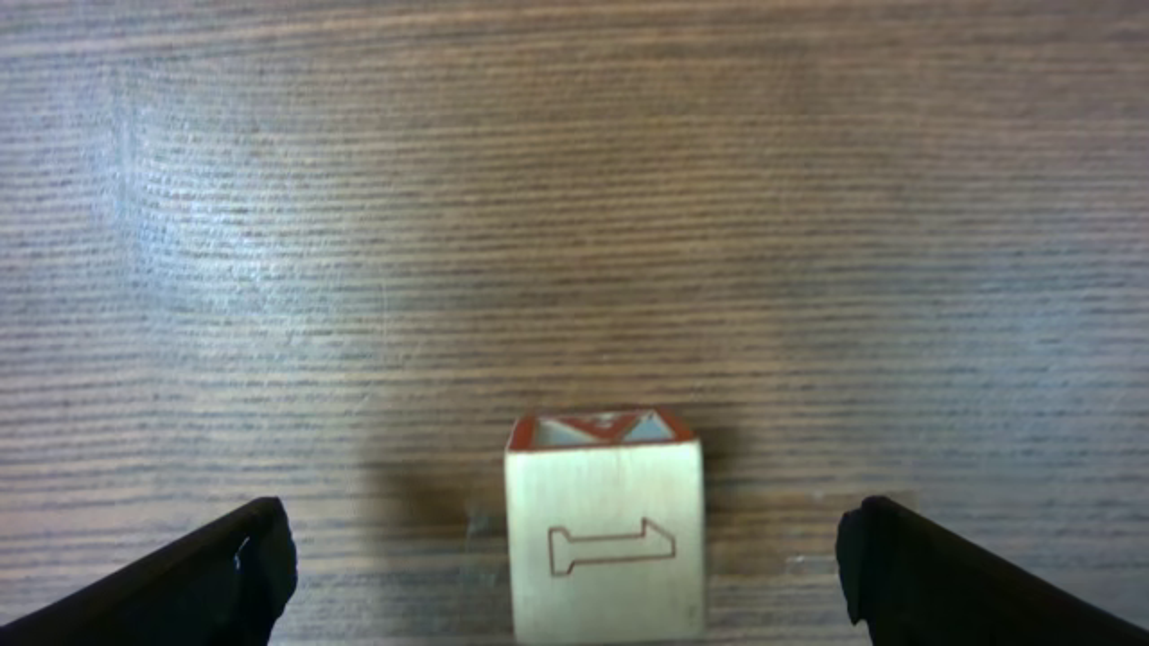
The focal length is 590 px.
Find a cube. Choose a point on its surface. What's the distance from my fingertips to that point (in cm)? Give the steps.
Where the fingertips would meet: at (570, 530), depth ≈ 9.5 cm
Cube: at (604, 467), depth ≈ 8.8 cm
Ahead = object depth - fingertip depth = 8.8 - 9.5 = -0.7 cm
Right of the fingertips ≈ 0.5 cm
Down from the fingertips ≈ -1.2 cm
Distance = √(ahead² + right² + down²) = √((-0.7)² + 0.5² + (-1.2)²) = 1.5 cm
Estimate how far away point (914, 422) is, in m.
0.120
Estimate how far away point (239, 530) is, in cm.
8.2
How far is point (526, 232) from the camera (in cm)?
11.8
